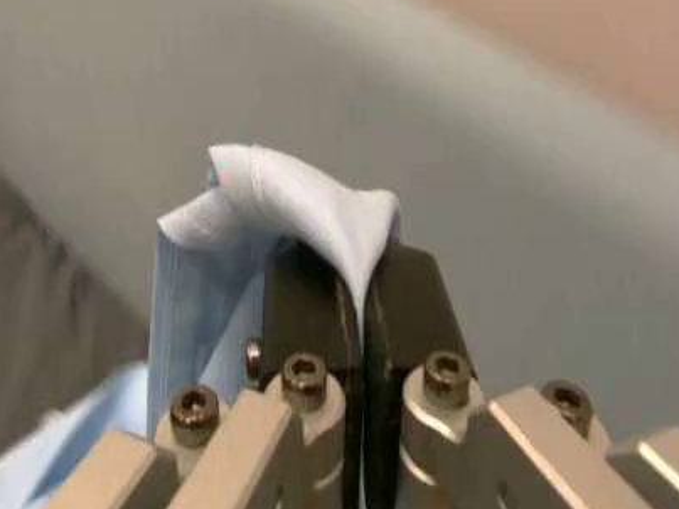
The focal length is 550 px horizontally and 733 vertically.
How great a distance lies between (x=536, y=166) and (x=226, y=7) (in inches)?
12.31

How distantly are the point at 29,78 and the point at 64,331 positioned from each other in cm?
27.5

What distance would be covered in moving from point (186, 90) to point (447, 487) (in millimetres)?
541

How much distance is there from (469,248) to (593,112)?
131 mm

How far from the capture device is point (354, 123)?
50.5cm

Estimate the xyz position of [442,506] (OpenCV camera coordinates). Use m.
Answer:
(0.017, 0.032, 0.095)

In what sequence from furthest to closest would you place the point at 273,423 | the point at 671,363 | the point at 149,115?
the point at 149,115, the point at 671,363, the point at 273,423

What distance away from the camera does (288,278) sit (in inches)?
4.63

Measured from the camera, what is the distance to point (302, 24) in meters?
0.509

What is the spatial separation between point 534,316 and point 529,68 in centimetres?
16.2

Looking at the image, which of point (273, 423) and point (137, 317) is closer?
point (273, 423)

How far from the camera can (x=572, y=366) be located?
468mm

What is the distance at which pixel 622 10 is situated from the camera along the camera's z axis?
0.523 meters

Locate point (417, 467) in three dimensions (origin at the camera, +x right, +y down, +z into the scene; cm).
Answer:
(1.3, 2.7, 9.5)

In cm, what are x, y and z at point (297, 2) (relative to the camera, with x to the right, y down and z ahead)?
(-4.1, -17.9, 51.3)

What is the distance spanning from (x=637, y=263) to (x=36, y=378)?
0.551 m

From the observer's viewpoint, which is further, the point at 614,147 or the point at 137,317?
the point at 137,317

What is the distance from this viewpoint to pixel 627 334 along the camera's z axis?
0.445 metres

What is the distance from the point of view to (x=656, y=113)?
1.750ft

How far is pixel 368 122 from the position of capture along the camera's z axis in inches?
19.65

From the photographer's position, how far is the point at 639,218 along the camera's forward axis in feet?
1.423

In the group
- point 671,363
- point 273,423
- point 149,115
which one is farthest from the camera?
point 149,115

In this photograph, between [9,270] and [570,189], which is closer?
[570,189]
